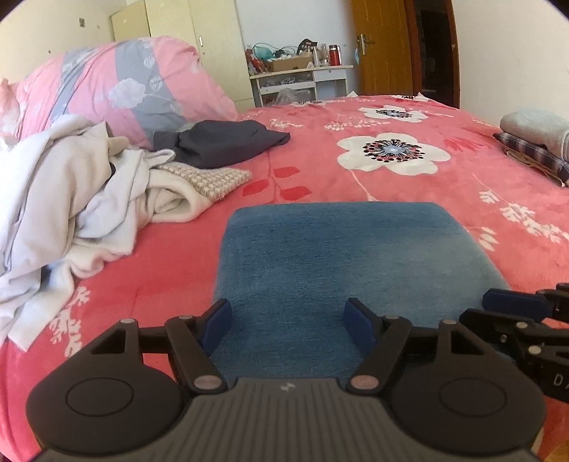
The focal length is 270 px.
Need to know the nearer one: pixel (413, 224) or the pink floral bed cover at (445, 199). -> Pixel (413, 224)
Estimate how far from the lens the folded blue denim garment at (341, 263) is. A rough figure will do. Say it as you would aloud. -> Eighteen centimetres
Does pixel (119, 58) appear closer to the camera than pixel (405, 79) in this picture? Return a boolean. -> True
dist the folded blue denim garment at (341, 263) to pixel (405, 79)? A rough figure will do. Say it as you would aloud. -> Two hundred seventy-six centimetres
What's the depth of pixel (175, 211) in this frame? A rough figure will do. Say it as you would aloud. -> Thirty-nine centimetres
